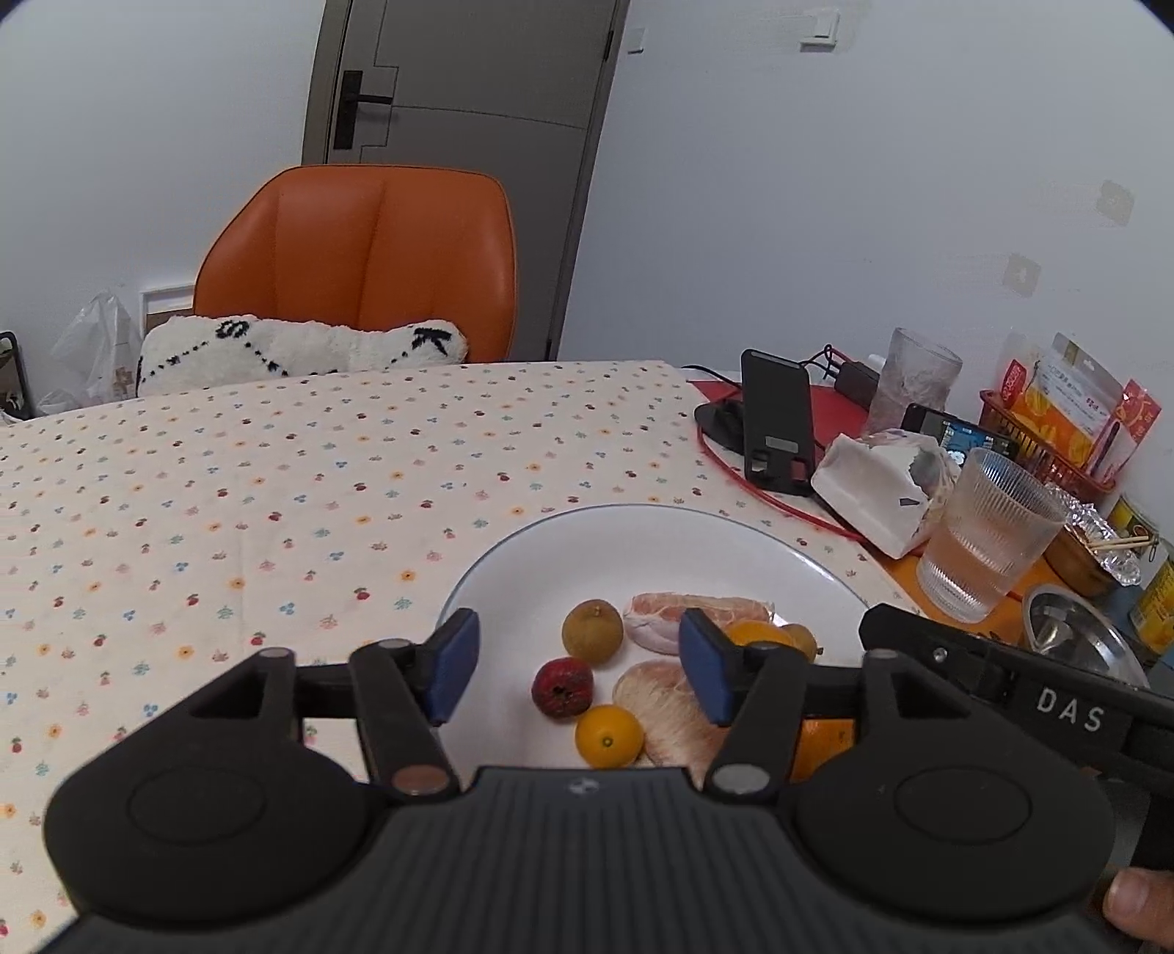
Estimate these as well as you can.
Toward the orange @ (x=609, y=737): does the round white ceramic plate @ (x=617, y=551) go closer to the camera or farther from the camera?
closer
Assuming the round white ceramic plate @ (x=617, y=551) stays put, should the orange @ (x=609, y=737) be carried down or up in the picture to reach it?
up
Is the 5cm finger gap too small to fit the small dark red fruit @ (x=564, y=684)? Yes or no?
no
